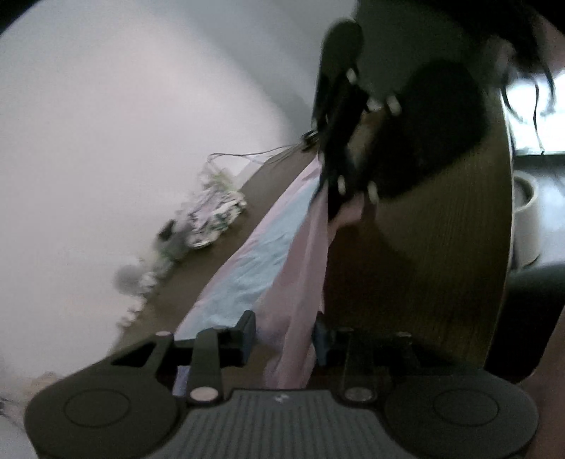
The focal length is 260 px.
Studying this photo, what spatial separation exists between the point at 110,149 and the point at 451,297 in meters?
0.872

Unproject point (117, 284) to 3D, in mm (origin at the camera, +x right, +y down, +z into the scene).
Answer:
(-495, 87, 676)

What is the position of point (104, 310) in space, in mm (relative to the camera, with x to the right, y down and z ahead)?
(-540, 167, 653)

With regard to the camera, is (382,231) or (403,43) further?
(382,231)

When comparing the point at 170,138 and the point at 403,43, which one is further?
the point at 170,138

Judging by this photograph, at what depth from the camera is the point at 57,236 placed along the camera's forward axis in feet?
1.852

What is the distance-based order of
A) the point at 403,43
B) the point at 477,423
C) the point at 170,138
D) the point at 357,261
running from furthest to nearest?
1. the point at 170,138
2. the point at 357,261
3. the point at 403,43
4. the point at 477,423

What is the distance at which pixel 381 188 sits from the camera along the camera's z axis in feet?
0.398

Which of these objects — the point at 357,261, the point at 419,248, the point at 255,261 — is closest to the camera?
the point at 419,248

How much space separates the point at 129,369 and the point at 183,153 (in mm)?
827

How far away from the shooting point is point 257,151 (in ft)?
2.922

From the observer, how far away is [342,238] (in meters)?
0.256

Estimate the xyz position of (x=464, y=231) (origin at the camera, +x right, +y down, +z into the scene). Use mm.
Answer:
(129, -17, 156)

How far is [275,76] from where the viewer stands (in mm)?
902

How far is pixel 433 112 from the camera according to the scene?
86 millimetres

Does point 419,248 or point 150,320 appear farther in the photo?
point 150,320

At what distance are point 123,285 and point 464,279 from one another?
31.93 inches

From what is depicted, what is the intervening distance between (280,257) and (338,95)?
0.639 ft

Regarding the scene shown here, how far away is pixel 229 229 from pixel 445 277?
478 millimetres

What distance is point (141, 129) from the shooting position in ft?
2.213

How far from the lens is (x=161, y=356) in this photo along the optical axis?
0.078 m

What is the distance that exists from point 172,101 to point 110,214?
0.421 metres

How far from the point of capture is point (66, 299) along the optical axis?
58.4cm
